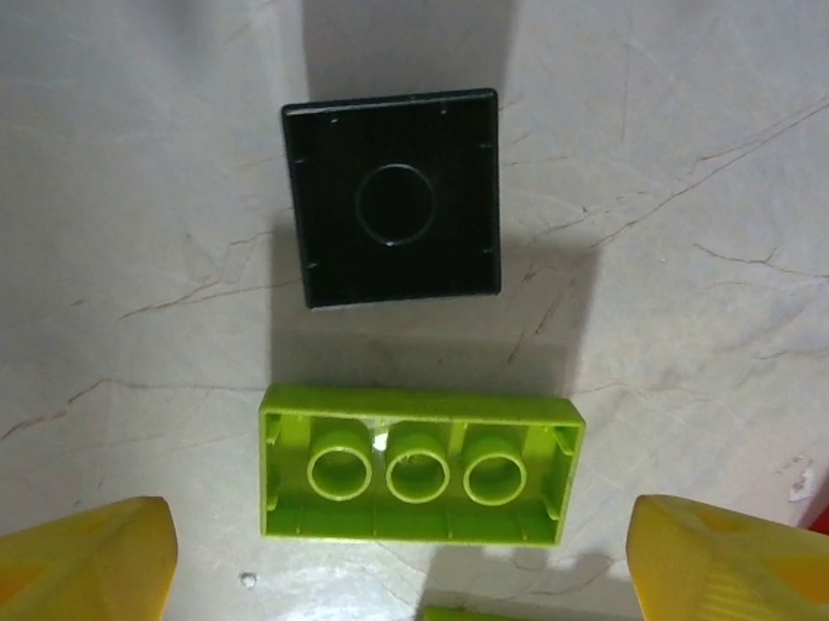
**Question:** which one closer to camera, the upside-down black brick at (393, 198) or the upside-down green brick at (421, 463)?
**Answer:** upside-down black brick

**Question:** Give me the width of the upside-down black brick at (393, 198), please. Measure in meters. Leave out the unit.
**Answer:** 0.031

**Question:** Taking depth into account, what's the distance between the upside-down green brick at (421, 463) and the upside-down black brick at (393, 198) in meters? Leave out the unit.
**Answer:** 0.060

